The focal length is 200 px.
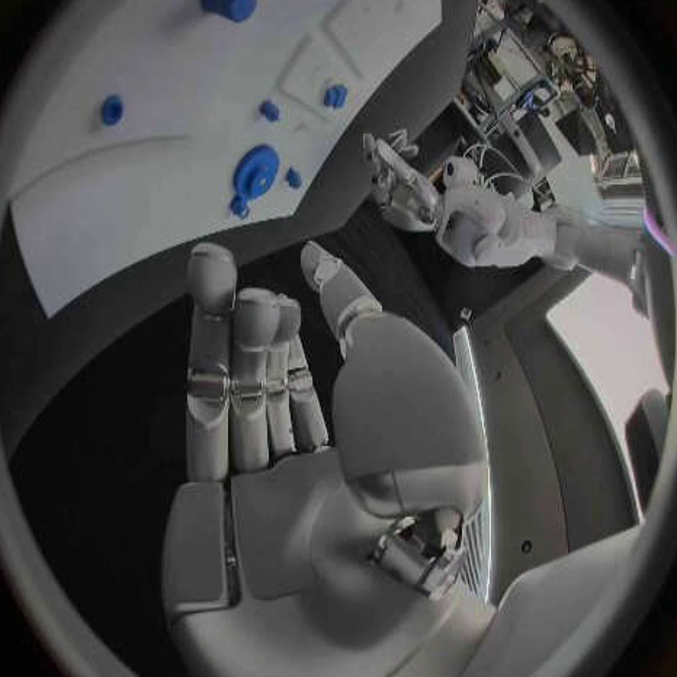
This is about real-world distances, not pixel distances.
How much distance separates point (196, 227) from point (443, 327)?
2.838 metres

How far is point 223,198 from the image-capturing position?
179mm

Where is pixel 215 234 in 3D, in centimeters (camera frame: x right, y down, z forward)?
(-17.0, -11.7, 22.6)

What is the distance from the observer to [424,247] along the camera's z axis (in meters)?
2.539

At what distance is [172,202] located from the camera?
0.125m

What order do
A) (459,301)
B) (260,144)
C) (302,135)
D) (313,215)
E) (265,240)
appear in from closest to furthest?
(260,144) < (302,135) < (265,240) < (313,215) < (459,301)

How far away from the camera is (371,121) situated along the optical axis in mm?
273

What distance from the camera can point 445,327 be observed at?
100.22 inches

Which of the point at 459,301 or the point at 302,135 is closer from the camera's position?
the point at 302,135

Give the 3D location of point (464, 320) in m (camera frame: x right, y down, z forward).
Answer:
(1.932, -0.220, 2.663)

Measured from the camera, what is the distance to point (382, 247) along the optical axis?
2022 mm

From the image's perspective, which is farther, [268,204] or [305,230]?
[305,230]

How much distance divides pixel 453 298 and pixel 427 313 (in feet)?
2.522

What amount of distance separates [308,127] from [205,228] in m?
0.165

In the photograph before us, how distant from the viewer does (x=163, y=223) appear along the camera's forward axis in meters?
0.131

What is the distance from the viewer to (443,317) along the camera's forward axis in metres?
2.659

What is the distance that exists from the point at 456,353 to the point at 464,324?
492mm

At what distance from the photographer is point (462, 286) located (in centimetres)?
247.2

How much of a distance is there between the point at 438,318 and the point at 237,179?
8.829 feet

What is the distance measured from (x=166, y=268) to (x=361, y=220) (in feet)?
6.632

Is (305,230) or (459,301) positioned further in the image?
(459,301)

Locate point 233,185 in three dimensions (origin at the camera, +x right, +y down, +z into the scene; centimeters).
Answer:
(-11.8, -14.0, 17.6)

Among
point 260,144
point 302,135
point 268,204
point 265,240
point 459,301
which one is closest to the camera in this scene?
point 260,144
